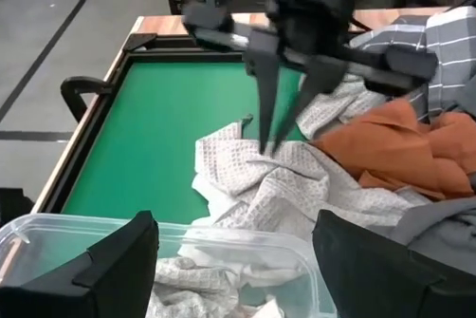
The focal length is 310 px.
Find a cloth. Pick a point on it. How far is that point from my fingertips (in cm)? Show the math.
Where the fingertips would meet: at (235, 227), depth ~ 11.0 cm
Cloth: at (396, 152), depth ~ 33.6 cm
Ahead = object depth - fingertip depth = 33.6 - 11.0 = 22.6 cm
Right of the fingertips ~ 19.9 cm
Down from the fingertips ~ -4.3 cm
Total distance = sqrt(ahead**2 + right**2 + down**2) = sqrt(22.6**2 + 19.9**2 + (-4.3)**2) = 30.4 cm
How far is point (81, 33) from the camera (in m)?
2.408
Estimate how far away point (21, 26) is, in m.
2.605
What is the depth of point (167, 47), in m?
0.647
